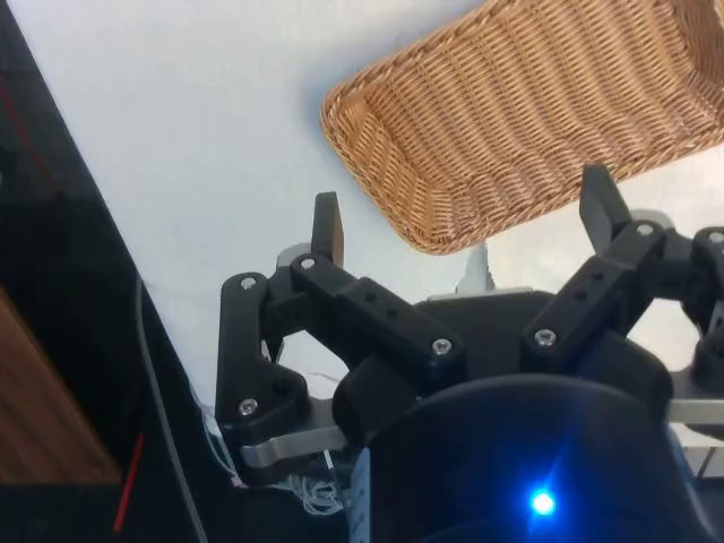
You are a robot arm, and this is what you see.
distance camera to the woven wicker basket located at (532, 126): 23.1 in.
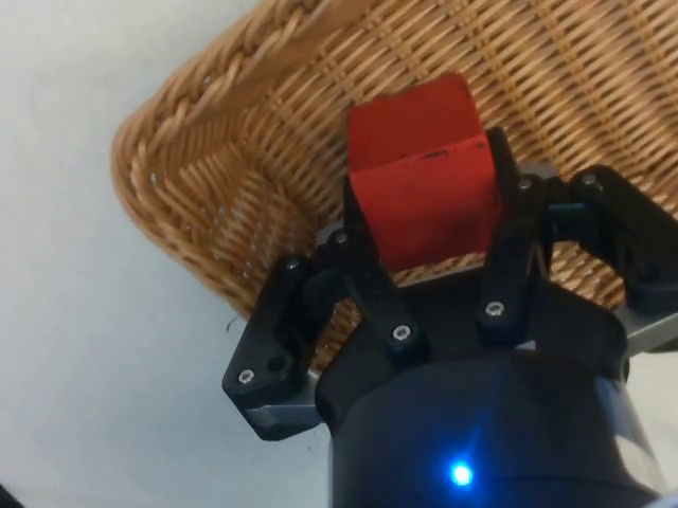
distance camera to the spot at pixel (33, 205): 12.3 in.
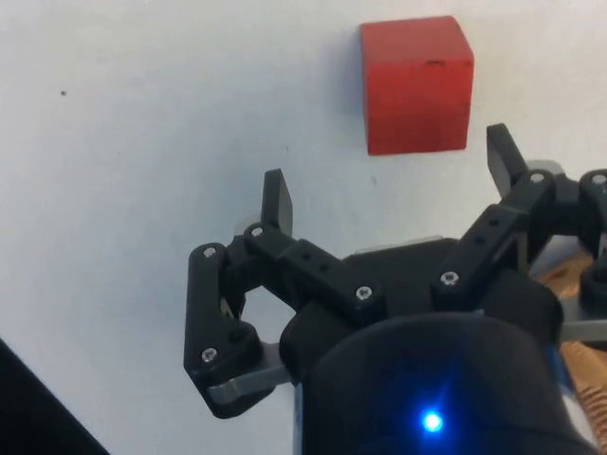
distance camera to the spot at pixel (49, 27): 12.0 in.
